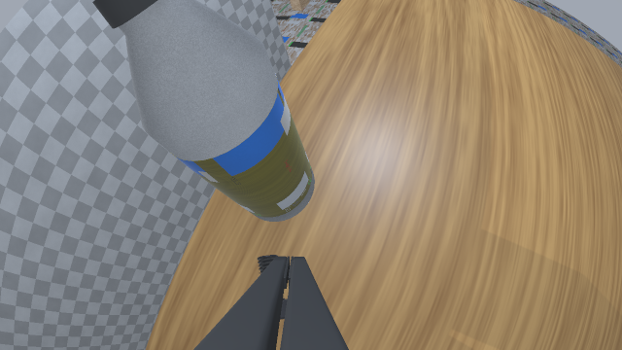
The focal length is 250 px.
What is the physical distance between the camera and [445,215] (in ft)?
0.57

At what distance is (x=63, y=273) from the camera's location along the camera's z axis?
271 mm

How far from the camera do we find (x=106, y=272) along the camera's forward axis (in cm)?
37.7

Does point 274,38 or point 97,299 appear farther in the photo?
point 274,38

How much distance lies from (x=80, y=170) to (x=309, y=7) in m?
2.38

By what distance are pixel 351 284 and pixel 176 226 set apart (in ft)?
1.85

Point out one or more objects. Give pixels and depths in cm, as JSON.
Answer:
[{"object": "bottle", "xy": [214, 102], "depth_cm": 7.7}]

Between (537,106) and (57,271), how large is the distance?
0.80m

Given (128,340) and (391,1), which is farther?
(128,340)

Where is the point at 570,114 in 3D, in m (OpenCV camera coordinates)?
(0.334, -0.078, 0.180)

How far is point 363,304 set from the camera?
15.7 centimetres

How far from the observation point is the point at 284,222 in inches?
7.61

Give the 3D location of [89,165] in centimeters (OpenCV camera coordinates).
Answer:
(-39.3, -1.6, 31.1)

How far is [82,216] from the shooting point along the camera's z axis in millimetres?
310

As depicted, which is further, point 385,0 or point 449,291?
point 385,0

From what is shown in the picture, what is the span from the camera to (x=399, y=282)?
0.16 m

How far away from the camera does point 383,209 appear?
0.604 feet

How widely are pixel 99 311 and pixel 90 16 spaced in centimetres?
60.4
